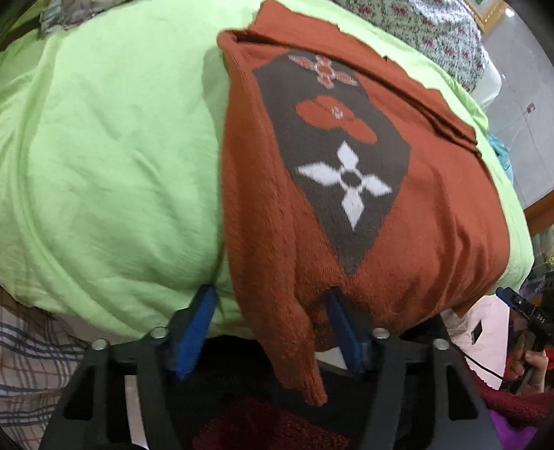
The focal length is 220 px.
<question>How far is the surface at (261, 209) from where the picture was taken in inches? Roughly is fine.</question>
<answer>4</answer>
<question>Of the two, the surface at (230, 306) and the surface at (197, 334), which one is farther back?</question>
<answer>surface at (230, 306)</answer>
<question>How far back from the lens is the surface at (193, 177) in inches? Roughly is fine.</question>
<answer>4</answer>
<question>How far does the surface at (235, 211) lie from the point of view of this shot in inches? Roughly is fine.</question>
<answer>4</answer>
<question>What depth would a depth sensor at the camera report for the surface at (195, 188) in inches? Roughly is fine.</question>
<answer>4</answer>
<question>For this image, determine the depth of the surface at (114, 199). (Unit: inches) Roughly is fine.</question>
<answer>4</answer>
<question>How far apart are the surface at (114, 199) and the surface at (193, 177) in real space, point to point in inches? Roughly is fine.</question>
<answer>2</answer>
